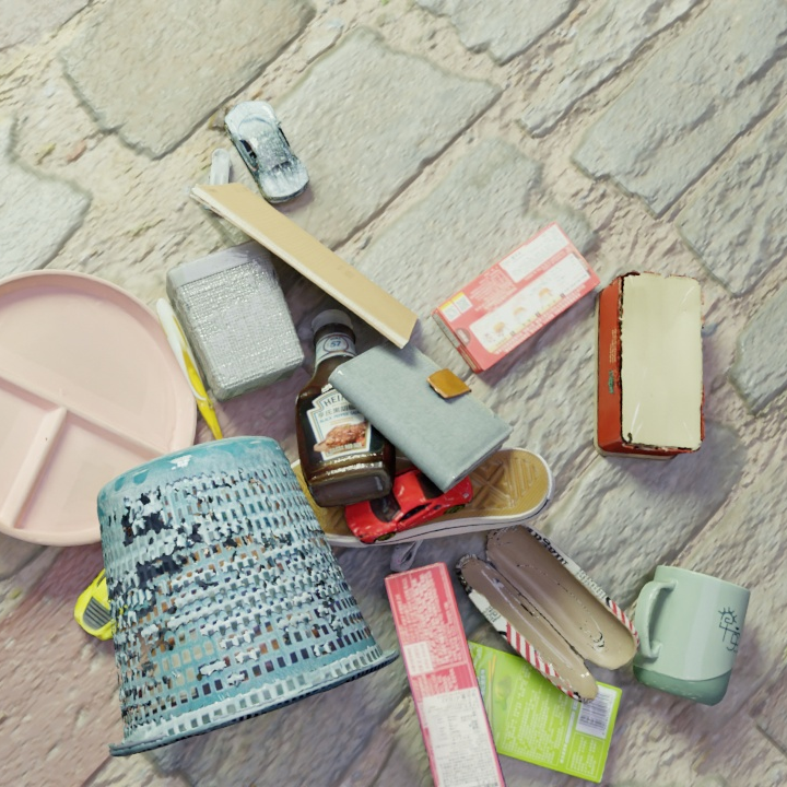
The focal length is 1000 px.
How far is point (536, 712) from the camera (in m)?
0.874
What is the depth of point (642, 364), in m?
0.898
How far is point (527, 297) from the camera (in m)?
0.943
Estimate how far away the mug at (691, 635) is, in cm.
88.6
